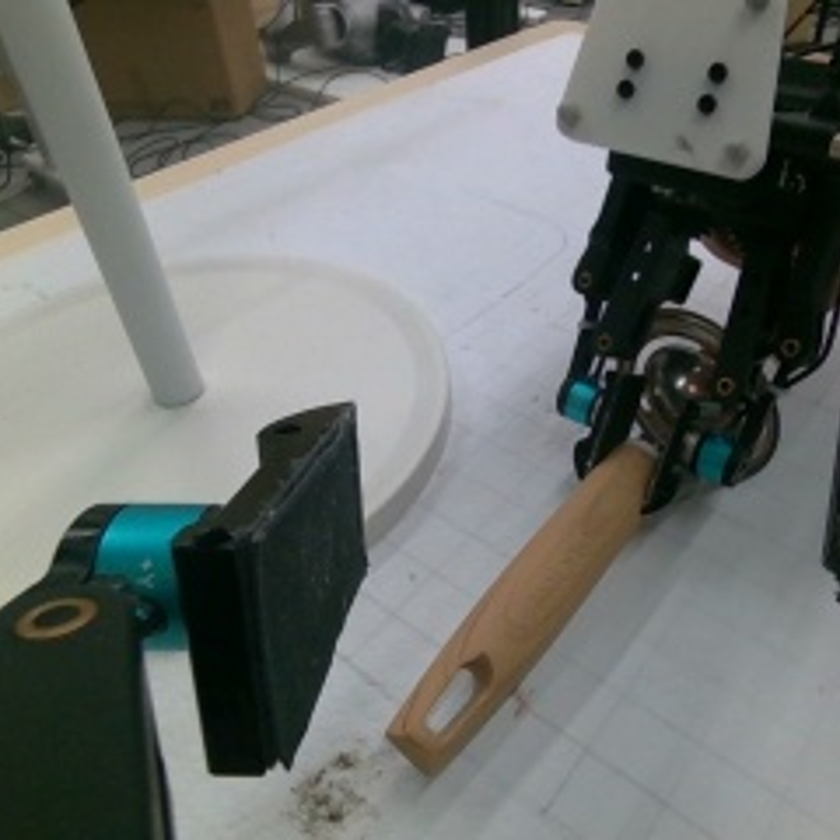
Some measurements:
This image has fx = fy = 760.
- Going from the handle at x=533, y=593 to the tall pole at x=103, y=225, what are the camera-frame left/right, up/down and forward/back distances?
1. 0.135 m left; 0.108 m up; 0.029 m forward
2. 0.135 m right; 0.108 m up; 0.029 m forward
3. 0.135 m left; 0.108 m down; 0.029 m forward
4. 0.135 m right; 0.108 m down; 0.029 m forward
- 1. 0.135 m left; 0.108 m up; 0.029 m forward
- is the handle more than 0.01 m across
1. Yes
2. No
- 1. Yes
